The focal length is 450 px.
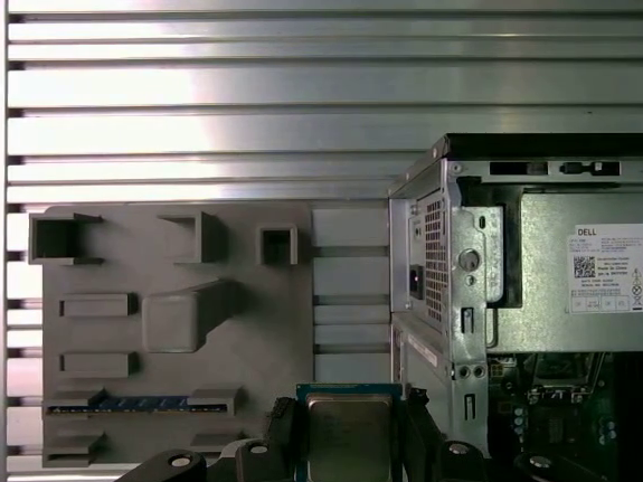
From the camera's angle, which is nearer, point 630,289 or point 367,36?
point 630,289

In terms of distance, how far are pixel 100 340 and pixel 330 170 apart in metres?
0.233

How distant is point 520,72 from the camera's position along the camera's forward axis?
374 millimetres

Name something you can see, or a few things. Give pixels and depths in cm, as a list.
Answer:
- fixture tray [246, 338]: 35.9 cm
- cpu [350, 438]: 14.9 cm

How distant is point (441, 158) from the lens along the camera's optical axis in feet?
0.678

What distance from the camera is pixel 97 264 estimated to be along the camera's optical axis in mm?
360

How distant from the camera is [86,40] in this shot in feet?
1.221

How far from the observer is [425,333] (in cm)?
26.3

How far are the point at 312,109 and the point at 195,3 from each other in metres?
0.134

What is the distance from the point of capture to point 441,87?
373 mm

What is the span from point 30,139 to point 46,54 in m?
0.073

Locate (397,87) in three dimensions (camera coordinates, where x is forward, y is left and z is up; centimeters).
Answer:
(37.2, -6.4, 12.9)

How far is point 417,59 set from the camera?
1.224ft

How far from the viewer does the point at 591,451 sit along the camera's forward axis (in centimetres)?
34.8

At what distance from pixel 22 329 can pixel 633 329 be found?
1.403 feet

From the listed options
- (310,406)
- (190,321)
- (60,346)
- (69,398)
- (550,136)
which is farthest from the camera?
(60,346)

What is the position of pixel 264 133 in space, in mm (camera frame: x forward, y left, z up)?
(371, 48, 90)

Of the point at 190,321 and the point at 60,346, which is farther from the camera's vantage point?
the point at 60,346
